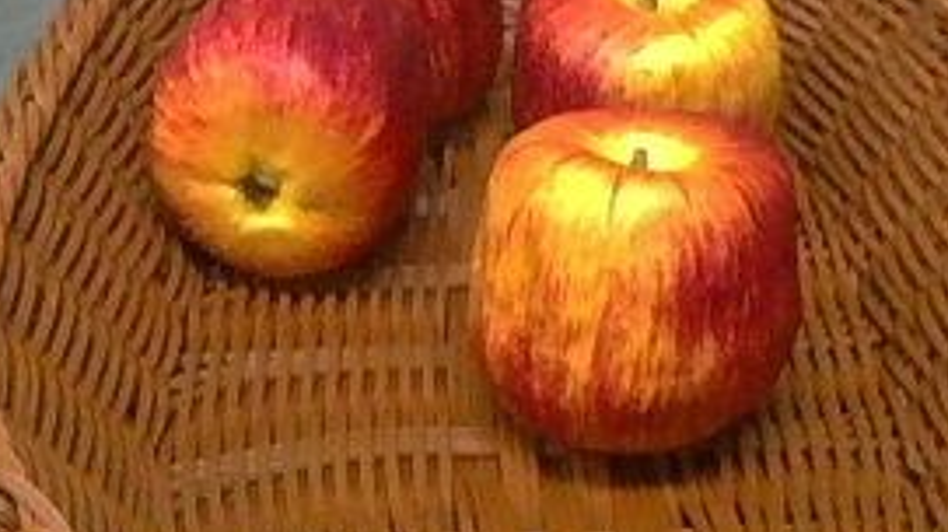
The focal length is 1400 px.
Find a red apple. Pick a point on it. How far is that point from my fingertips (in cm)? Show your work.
Where the fingertips would meet: at (523, 392), depth: about 10.2 cm
Red apple: at (299, 78), depth: about 30.9 cm
Ahead = object depth - fingertip depth = 30.9 - 10.2 = 20.7 cm
Right of the fingertips: about -3.1 cm
Down from the fingertips: about -2.6 cm
Total distance = sqrt(ahead^2 + right^2 + down^2) = sqrt(20.7^2 + (-3.1)^2 + (-2.6)^2) = 21.1 cm
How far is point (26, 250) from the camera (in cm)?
28.2
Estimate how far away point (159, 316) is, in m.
0.320
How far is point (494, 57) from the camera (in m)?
0.398
